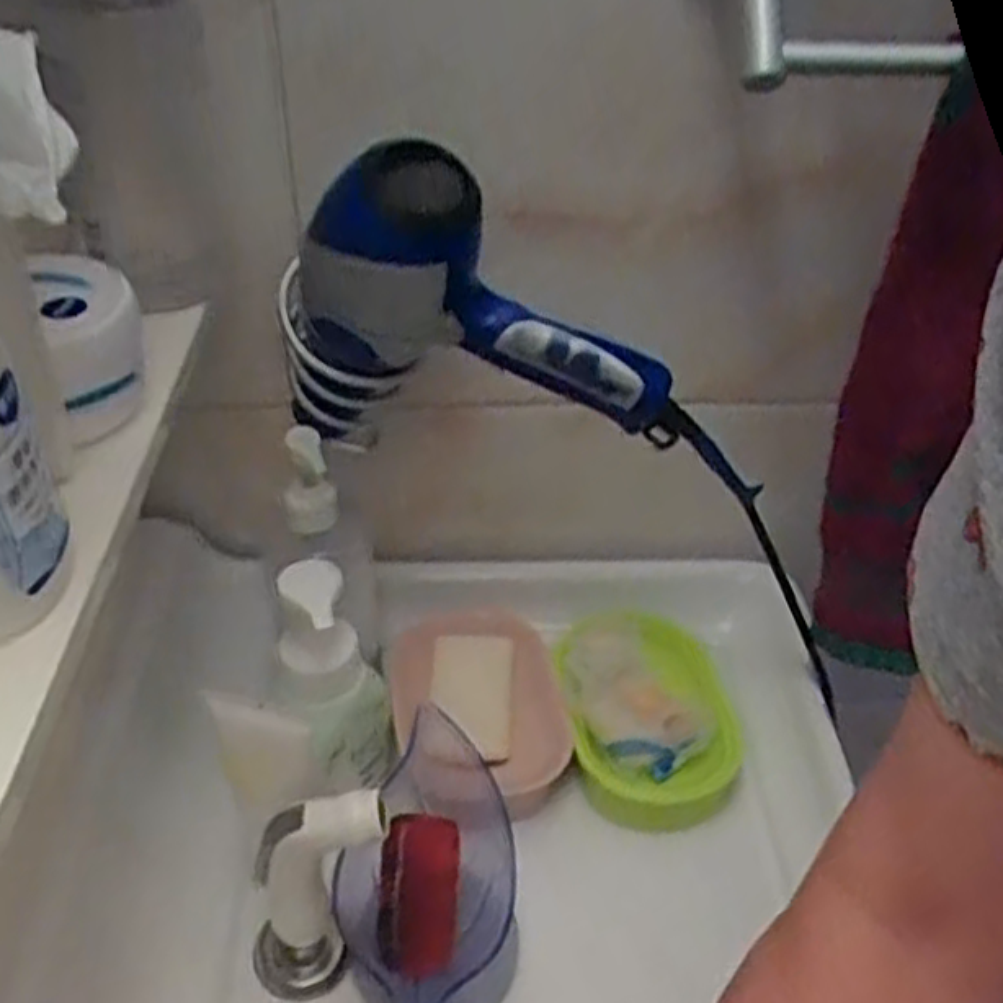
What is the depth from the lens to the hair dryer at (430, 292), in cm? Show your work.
Edges: (294, 415), (760, 487)
Real span parallel to the image plane: about 25.6 cm
Span in pixels = sqrt((760 - 294)^2 + (487 - 415)^2) = 472 px
Focal length: about 1060 px
Depth = focal length * real span / span in pixels = 1060 * 25.6 / 472 = 57.5 cm
